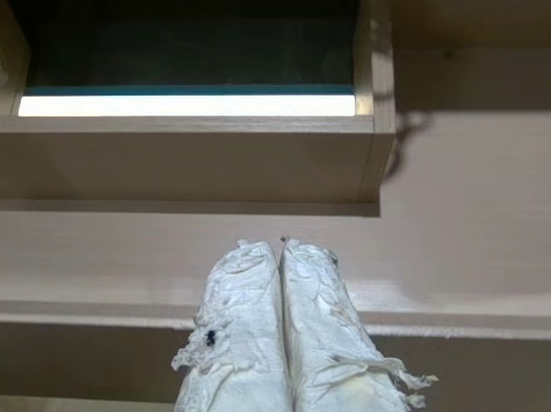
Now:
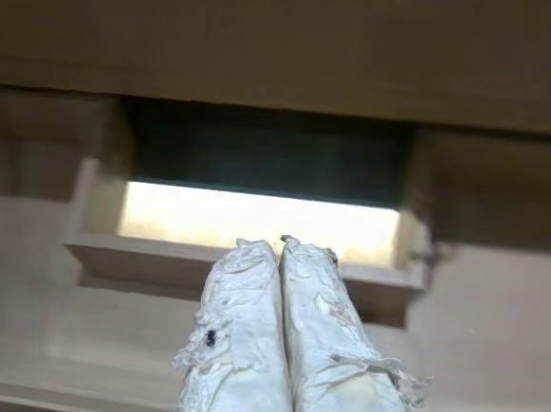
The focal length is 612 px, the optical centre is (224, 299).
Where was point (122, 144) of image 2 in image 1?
[5, 30]
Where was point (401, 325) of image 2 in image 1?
[376, 213]
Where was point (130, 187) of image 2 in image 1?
[24, 95]
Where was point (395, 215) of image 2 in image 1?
[351, 95]
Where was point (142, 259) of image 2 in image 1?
[27, 148]
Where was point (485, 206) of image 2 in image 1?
[457, 65]
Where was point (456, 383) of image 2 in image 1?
[450, 272]
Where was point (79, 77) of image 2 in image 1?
out of view
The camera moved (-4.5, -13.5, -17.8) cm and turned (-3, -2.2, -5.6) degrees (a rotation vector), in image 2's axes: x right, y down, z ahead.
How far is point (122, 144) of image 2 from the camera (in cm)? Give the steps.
Same point in image 1: (5, 30)
Lens distortion: small
With the camera's turn undone = (5, 30) rotated by (3, 2.2, 5.6) degrees = (55, -25)
Disparity in y = -25 - 144 = -169 px
Pixels from centre = -25 - 299 = -324 px
Depth = (focal length * move down - pixels from centre * move ahead) / disparity = (612 * (-13.5) - (-324) * (-17.8)) / (-169) = (-8262 - 5767.2) / (-169) = -14029.2 / (-169) = 83.0 cm
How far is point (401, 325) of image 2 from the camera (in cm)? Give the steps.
Same point in image 1: (376, 213)
Lens distortion: small
With the camera's turn undone = (376, 213) rotated by (3, 2.2, 5.6) degrees = (412, 196)
Disparity in y = 196 - 325 = -129 px
Pixels from centre = 196 - 299 = -103 px
Depth = (focal length * move down - pixels from centre * move ahead) / disparity = (612 * (-13.5) - (-103) * (-17.8)) / (-129) = (-8262 - 1833.4) / (-129) = -10095.4 / (-129) = 78.3 cm
